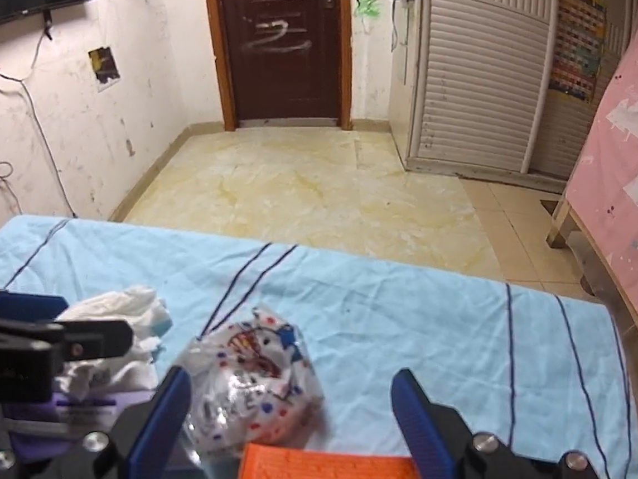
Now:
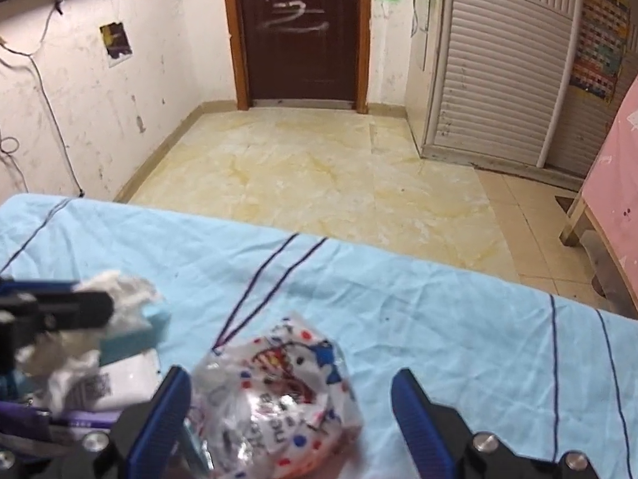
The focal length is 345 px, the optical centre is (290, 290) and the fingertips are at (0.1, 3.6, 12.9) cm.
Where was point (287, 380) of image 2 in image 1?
[257, 359]
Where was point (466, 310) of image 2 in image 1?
[421, 300]
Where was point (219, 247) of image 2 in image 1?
[202, 256]
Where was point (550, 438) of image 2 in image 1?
[507, 410]
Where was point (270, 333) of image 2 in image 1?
[241, 320]
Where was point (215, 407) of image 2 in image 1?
[199, 387]
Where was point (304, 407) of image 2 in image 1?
[271, 380]
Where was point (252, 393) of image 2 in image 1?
[228, 371]
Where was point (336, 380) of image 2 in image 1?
[298, 358]
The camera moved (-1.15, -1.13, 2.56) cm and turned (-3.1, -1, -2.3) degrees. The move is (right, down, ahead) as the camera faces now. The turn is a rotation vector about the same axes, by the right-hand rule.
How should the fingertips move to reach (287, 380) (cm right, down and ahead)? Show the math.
In image 1: (257, 359)
Lens distortion: small
Corrected for the turn = (257, 359) rotated by (3.1, 1, 2.3) degrees = (261, 338)
Parallax in y = 338 - 380 = -42 px
Pixels from centre = 338 - 290 = 48 px
Depth = (focal length * move down - pixels from centre * move ahead) / parallax = (345 * (-1.13) - 48 * 2.56) / (-42) = (-389.85 - 122.88) / (-42) = -512.73 / (-42) = 12.2 cm
Right of the camera = (x - centre x) * depth / focal length = (287 - 290) * 12.2 / 345 = -0.1 cm
Down from the camera = (y - centre y) * depth / focal length = (380 - 290) * 12.2 / 345 = 3.2 cm
Offset = (right, down, depth) - fingertips = (-0.1, 3.2, 12.2) - (0.1, 3.6, 12.9) = (-0.2, -0.4, -0.7) cm
Between the fingers? yes
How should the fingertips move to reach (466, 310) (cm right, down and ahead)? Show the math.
In image 1: (421, 300)
Lens distortion: too large to triangulate
Estimated depth ~ 15.7 cm
Right of the camera ~ 8.8 cm
Down from the camera ~ 1.0 cm
Offset = (right, down, depth) - fingertips = (8.8, 1.0, 15.7) - (0.1, 3.6, 12.9) = (8.7, -2.6, 2.8) cm
Between the fingers? no
